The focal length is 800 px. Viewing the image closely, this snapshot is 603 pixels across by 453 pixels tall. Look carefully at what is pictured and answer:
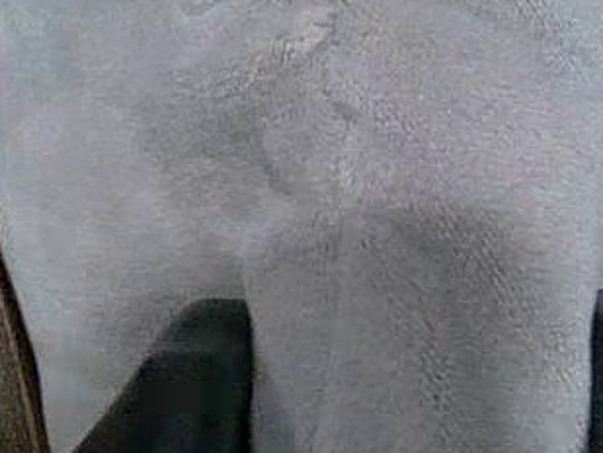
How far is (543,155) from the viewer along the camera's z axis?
74mm

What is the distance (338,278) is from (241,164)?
23 mm

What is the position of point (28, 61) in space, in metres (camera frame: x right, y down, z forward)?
(-0.043, -0.026, 0.129)

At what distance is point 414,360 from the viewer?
69 millimetres

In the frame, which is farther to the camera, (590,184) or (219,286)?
(219,286)

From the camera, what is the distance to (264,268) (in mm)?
81

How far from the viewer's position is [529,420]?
67mm

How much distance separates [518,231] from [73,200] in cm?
7.3

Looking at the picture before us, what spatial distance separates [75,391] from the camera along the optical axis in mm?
127

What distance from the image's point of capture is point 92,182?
0.116 m

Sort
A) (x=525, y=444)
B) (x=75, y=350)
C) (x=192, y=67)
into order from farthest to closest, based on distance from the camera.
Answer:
(x=75, y=350)
(x=192, y=67)
(x=525, y=444)

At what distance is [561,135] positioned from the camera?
0.247 ft

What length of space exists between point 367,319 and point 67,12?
0.247 feet

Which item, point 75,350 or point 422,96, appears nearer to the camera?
point 422,96

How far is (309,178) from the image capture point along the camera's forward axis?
0.078 metres

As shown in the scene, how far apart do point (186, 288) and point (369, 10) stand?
4.3 cm

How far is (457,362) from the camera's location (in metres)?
0.069

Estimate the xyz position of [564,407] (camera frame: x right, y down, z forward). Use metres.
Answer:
(0.023, 0.016, 0.068)

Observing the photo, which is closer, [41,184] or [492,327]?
[492,327]

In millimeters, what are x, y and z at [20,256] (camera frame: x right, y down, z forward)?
(-46, 5, 132)

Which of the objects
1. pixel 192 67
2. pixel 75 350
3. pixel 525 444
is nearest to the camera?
pixel 525 444
